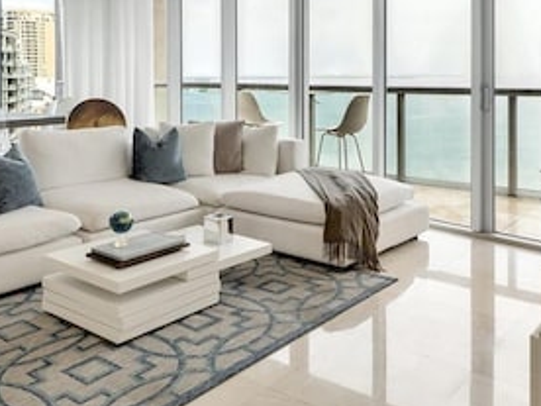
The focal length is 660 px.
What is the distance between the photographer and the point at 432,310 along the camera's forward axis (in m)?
3.42

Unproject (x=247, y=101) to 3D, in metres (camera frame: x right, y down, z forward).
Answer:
(-0.22, -1.02, 6.48)

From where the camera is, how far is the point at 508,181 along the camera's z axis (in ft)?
16.5

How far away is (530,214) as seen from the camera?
4.96 meters

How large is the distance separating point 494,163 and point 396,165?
957mm

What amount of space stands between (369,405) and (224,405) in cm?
53

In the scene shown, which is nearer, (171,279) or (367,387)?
(367,387)

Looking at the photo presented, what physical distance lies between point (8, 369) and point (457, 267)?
2659mm

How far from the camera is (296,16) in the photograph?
6.07m

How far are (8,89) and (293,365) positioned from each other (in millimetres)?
6677

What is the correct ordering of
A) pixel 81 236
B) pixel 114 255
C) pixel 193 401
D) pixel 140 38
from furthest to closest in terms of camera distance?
1. pixel 140 38
2. pixel 81 236
3. pixel 114 255
4. pixel 193 401

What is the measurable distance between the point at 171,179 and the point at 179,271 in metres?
1.82

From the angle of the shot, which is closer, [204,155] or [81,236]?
[81,236]

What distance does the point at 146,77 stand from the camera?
7.82 meters

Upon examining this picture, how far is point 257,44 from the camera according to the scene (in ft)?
21.4

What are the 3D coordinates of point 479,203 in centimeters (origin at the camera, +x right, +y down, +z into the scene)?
(157, -1, 495)

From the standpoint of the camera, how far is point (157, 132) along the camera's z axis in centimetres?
514

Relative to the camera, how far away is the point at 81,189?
4509 millimetres

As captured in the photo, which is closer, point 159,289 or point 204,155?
point 159,289

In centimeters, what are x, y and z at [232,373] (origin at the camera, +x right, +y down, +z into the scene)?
(-15, 68, 271)

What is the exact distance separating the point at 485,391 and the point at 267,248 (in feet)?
4.77

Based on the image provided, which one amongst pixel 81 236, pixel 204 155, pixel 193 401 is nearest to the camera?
pixel 193 401

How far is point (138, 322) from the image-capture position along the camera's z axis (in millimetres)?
3022
